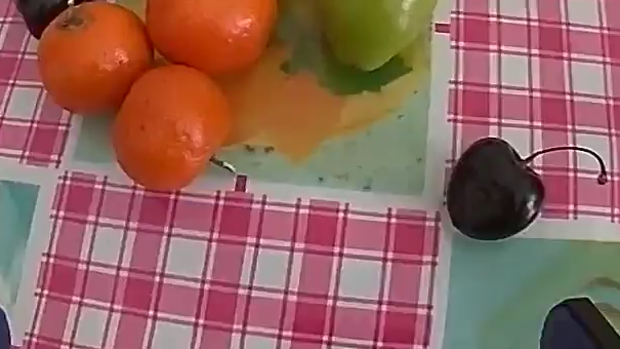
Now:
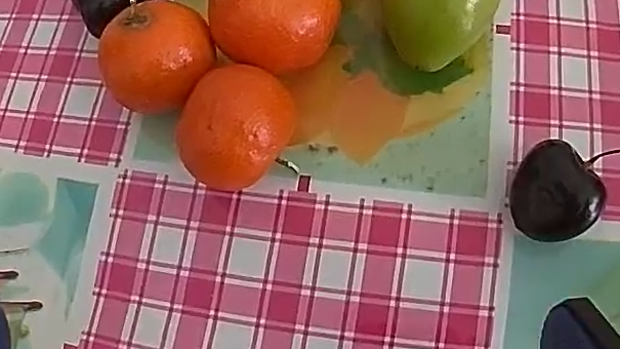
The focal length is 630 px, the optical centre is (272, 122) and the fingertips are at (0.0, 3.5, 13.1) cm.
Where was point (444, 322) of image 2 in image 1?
[382, 321]
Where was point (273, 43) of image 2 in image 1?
[206, 44]
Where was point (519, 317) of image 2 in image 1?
[458, 315]
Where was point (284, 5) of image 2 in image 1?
[218, 6]
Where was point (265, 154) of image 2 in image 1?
[199, 154]
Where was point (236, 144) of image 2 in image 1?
[169, 145]
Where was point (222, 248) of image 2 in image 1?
[161, 249]
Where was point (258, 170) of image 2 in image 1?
[193, 171]
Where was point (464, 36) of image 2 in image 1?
[400, 35]
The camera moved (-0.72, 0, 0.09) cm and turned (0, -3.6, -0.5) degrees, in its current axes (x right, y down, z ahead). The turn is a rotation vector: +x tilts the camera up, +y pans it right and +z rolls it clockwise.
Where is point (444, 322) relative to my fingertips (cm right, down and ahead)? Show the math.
Same point in image 1: (382, 321)
Lens distortion: too large to triangulate
Estimated depth ~ 17.1 cm
Right of the camera ~ 5.0 cm
Down from the camera ~ 5.8 cm
Offset = (right, down, depth) - fingertips = (5.0, 5.8, 17.1) - (0.0, 3.5, 13.1) = (5.0, 2.3, 4.0) cm
If I closed now, would that point be between the fingertips? no
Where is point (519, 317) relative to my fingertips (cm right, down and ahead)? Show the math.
Same point in image 1: (458, 315)
Lens distortion: too large to triangulate
Estimated depth ~ 16.7 cm
Right of the camera ~ 7.2 cm
Down from the camera ~ 5.7 cm
Offset = (right, down, depth) - fingertips = (7.2, 5.7, 16.7) - (0.0, 3.5, 13.1) = (7.2, 2.2, 3.6) cm
If I closed now, would that point be between the fingertips? no
